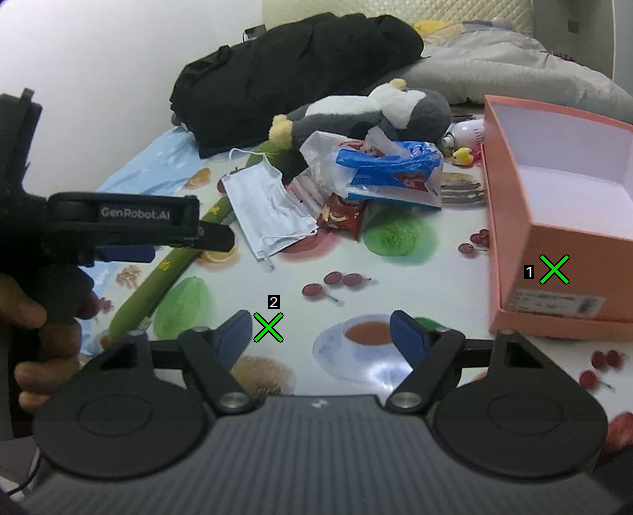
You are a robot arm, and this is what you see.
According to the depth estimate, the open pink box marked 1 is 15.9 centimetres from the camera.
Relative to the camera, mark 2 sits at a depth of 28.3 centimetres.
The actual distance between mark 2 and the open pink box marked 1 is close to 25.8 centimetres.
